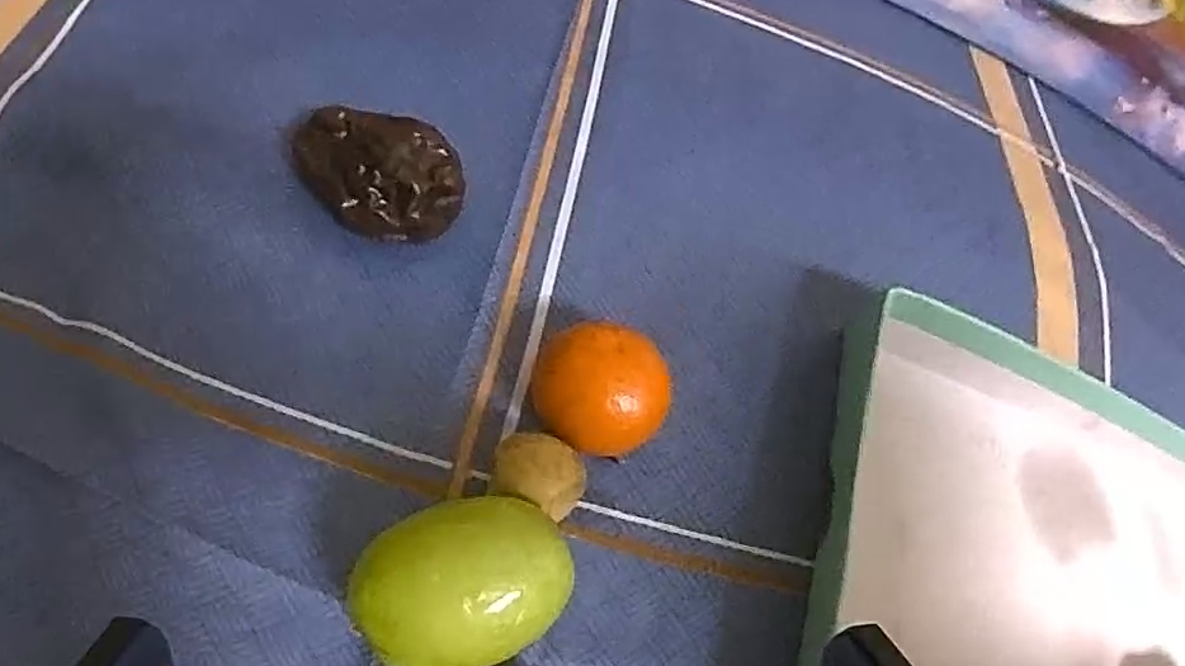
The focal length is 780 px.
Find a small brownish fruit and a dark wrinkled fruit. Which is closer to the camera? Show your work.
Small brownish fruit: at (538, 475), depth ≈ 18.3 cm
Dark wrinkled fruit: at (379, 189), depth ≈ 20.6 cm
Depths: 18.3 < 20.6
Closer to the camera: small brownish fruit
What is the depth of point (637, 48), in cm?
27.0
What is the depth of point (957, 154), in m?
0.28
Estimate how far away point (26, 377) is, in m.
0.19
